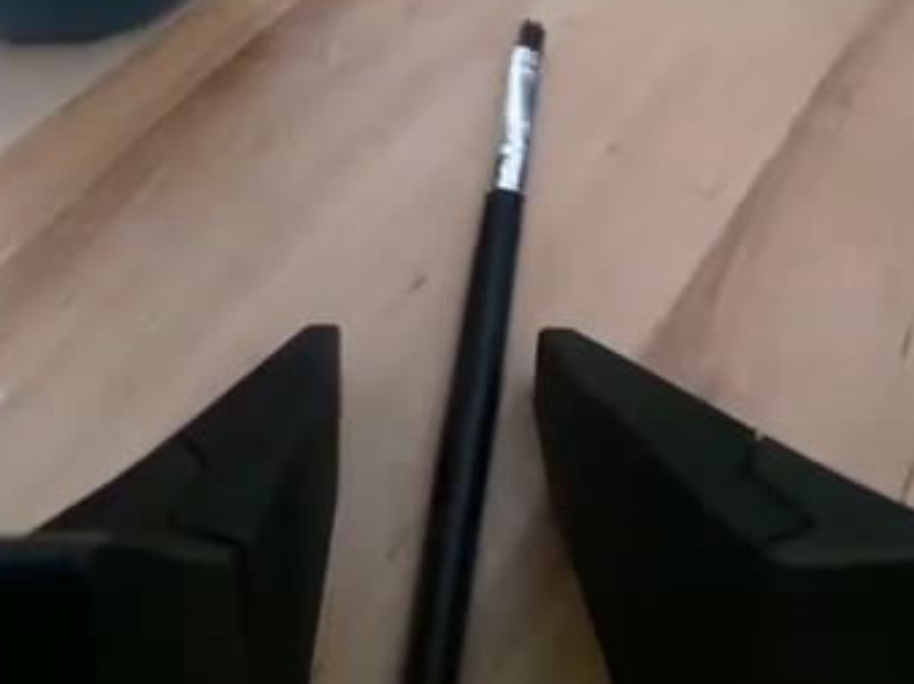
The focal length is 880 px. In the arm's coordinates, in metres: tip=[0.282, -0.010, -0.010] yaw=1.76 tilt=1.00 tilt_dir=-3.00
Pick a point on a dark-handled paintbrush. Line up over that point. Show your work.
Dark-handled paintbrush: pixel (479, 293)
Spot straight below the gripper: (443, 379)
Offset right in the image ≈ 0.005 m
Offset up in the image ≈ 0.012 m
Image right, in the arm's axes = (cos(yaw), sin(yaw)) = (cos(1.76), sin(1.76)) = (-0.188, 0.982)
Image up, in the arm's axes = (-sin(yaw), cos(yaw)) = (-0.982, -0.188)
Move = offset right × image right + offset up × image up = 0.005 × (-0.188, 0.982) + 0.012 × (-0.982, -0.188) = (-0.013, 0.003) m
Target = tip + move = (0.282, -0.010) + (-0.013, 0.003) = (0.269, -0.007) m
Length of the move = √((-0.013)² + 0.003²) = 0.013 m
Already lined up (within 0.02 m)? 0.013 < 0.02, so yes
